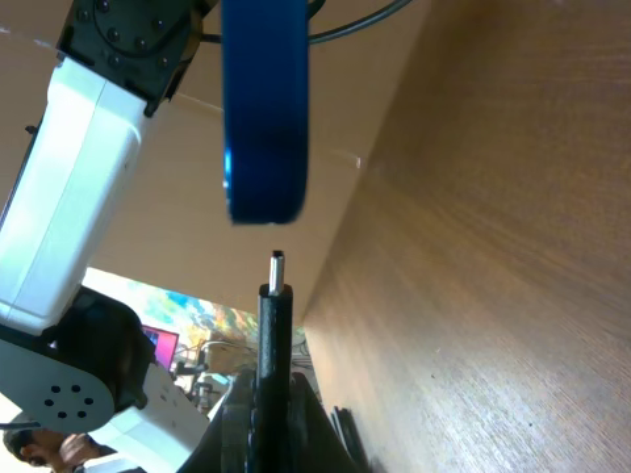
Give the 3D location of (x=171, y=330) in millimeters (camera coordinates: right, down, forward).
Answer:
(-925, 602, 2670)

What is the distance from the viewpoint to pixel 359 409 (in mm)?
604

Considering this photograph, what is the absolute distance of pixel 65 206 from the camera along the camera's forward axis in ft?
0.824

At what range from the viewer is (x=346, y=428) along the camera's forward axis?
61.6 cm

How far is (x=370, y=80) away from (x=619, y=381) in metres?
0.667

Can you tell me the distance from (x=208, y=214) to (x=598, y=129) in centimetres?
67.4

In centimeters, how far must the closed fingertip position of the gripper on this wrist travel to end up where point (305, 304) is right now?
87.9

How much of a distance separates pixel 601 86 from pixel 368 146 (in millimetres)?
505

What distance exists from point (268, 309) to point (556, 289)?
0.347 m

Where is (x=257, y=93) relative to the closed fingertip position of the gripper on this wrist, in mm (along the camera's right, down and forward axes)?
(3, -47, -58)

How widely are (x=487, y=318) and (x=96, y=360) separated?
349 mm

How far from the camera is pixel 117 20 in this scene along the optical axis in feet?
0.698

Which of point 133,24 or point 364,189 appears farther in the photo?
point 364,189

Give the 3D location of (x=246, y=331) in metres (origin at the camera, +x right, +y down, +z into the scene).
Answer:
(-0.451, 0.616, 2.738)

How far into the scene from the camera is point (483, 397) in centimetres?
40.2

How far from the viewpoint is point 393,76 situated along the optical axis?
0.827 meters

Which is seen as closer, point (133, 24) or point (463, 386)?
point (133, 24)

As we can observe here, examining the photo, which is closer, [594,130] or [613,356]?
[613,356]

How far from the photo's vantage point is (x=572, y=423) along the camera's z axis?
317 mm

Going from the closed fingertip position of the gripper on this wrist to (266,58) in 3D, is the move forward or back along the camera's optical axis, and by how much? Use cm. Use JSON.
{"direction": "back", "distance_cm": 5.8}

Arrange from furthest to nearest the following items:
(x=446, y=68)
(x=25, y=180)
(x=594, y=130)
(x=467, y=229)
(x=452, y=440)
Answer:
(x=446, y=68), (x=467, y=229), (x=452, y=440), (x=594, y=130), (x=25, y=180)

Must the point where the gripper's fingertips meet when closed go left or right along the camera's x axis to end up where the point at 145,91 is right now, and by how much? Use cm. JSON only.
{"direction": "left", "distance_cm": 8.9}

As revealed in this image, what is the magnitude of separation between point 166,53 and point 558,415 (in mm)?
364

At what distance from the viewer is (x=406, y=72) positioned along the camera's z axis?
0.808 meters

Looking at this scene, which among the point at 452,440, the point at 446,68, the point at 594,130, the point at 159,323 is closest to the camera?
the point at 594,130

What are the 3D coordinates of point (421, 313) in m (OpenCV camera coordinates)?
(0.128, 0.094, 0.534)

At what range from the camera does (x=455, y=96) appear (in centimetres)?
61.1
